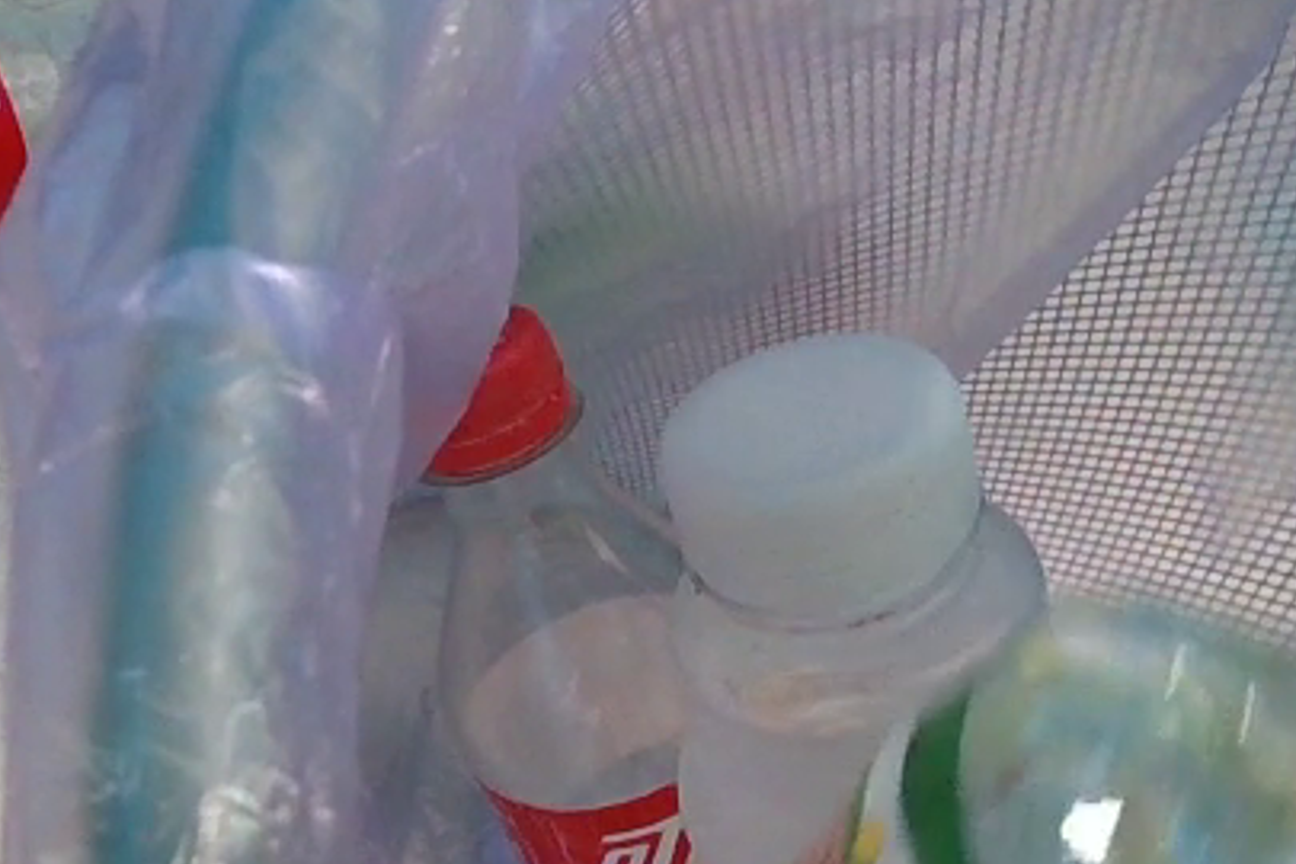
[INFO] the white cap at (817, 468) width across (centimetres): 4
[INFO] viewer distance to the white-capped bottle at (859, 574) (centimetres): 16
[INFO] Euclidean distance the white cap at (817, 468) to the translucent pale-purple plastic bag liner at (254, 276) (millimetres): 111
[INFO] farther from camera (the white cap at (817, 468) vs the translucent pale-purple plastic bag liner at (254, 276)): white cap
